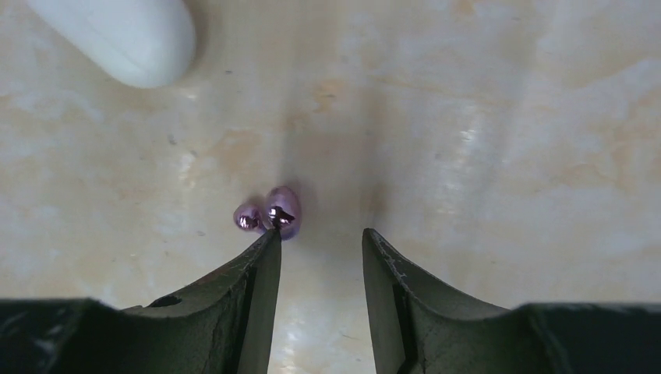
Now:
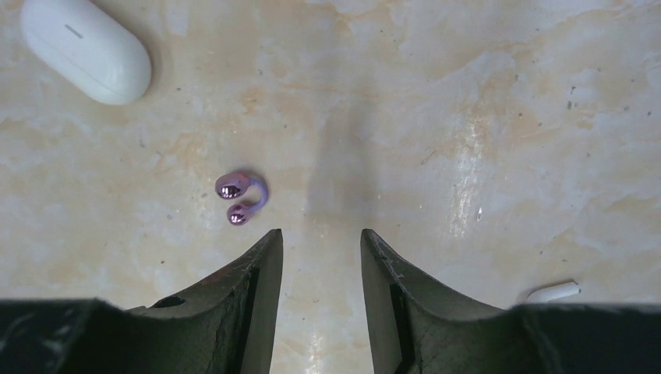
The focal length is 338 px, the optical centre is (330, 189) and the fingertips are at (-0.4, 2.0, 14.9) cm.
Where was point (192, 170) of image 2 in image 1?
[236, 178]
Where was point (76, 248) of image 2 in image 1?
[74, 262]
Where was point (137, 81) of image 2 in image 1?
[176, 58]
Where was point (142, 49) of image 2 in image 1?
[187, 17]
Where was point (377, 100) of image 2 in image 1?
[494, 110]
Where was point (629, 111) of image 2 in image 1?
out of view
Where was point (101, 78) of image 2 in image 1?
[130, 51]
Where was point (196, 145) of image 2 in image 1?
[246, 146]
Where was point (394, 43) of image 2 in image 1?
[531, 36]
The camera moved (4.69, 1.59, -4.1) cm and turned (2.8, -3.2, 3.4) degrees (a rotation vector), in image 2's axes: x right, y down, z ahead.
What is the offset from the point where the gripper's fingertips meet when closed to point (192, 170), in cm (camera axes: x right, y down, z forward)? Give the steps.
Same point in image 1: (236, 178)
Lens distortion: small
Corrected for the turn = (236, 178) rotated by (-2.8, 3.2, -3.4) degrees = (256, 200)
Disparity in x = 256 - 192 = 64 px
Pixels from centre = 256 - 330 = -74 px
Depth = (focal length * move right - pixels from centre * move ahead) / disparity = (338 * 4.69 - (-74) * (-4.1)) / 64 = (1585.22 - 303.4) / 64 = 1281.82 / 64 = 20.0 cm
Right of the camera = (x - centre x) * depth / focal length = (192 - 330) * 20.0 / 338 = -8.2 cm
Down from the camera = (y - centre y) * depth / focal length = (170 - 189) * 20.0 / 338 = -1.1 cm
From the fingertips = (right, down, depth) - fingertips = (-8.2, -1.1, 20.0) - (-0.4, 2.0, 14.9) = (-7.8, -3.1, 5.1) cm
Between the fingers? no
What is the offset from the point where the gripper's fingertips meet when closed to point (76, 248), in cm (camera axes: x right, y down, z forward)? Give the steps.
Same point in image 1: (74, 262)
Lens distortion: small
Corrected for the turn = (74, 262) rotated by (-2.8, 3.2, -3.4) degrees = (105, 290)
Disparity in y = 290 - 248 = 42 px
Pixels from centre = 290 - 189 = 101 px
Depth = (focal length * move down - pixels from centre * move ahead) / disparity = (338 * 1.59 - 101 * (-4.1)) / 42 = (537.42 - (-414.1)) / 42 = 951.52 / 42 = 22.7 cm
Right of the camera ≈ -17.3 cm
Down from the camera ≈ 4.0 cm
From the fingertips = (right, down, depth) - fingertips = (-17.3, 4.0, 22.7) - (-0.4, 2.0, 14.9) = (-16.9, 2.0, 7.8) cm
Between the fingers? no
